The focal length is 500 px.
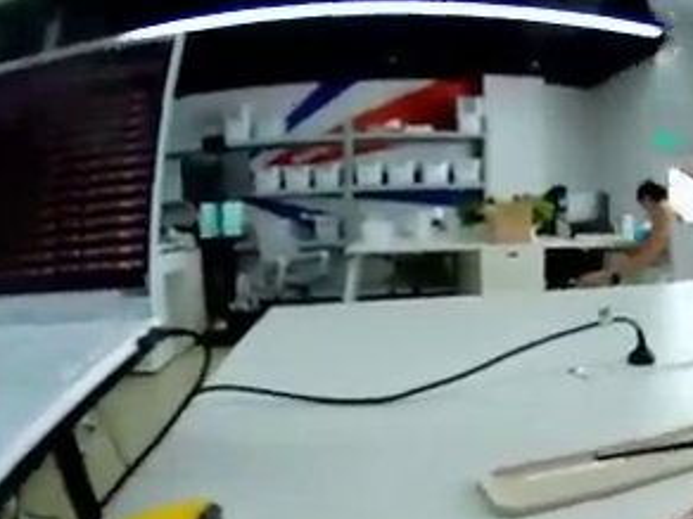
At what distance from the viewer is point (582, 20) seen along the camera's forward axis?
11.102ft

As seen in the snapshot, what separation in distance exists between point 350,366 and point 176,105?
5.394 meters

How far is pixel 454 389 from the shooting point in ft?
1.691

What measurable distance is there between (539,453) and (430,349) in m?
0.342

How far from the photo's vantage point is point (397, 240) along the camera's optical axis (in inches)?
125.78

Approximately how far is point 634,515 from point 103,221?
440 millimetres

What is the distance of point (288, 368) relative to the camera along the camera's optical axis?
2.103 feet

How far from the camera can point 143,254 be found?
36.8 cm

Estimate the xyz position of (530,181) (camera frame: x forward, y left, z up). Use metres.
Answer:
(5.038, -1.944, 0.866)

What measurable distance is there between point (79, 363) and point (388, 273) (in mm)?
3887

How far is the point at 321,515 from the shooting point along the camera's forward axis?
0.984 ft

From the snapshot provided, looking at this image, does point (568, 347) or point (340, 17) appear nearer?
point (568, 347)

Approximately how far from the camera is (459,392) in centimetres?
50.8

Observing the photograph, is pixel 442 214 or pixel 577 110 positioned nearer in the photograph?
pixel 442 214

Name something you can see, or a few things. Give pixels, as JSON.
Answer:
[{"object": "black cable", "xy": [383, 401]}]

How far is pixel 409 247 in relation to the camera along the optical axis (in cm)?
307.8

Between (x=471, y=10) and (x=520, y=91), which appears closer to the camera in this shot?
(x=471, y=10)

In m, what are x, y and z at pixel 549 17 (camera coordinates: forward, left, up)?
(3.458, -1.507, 2.012)
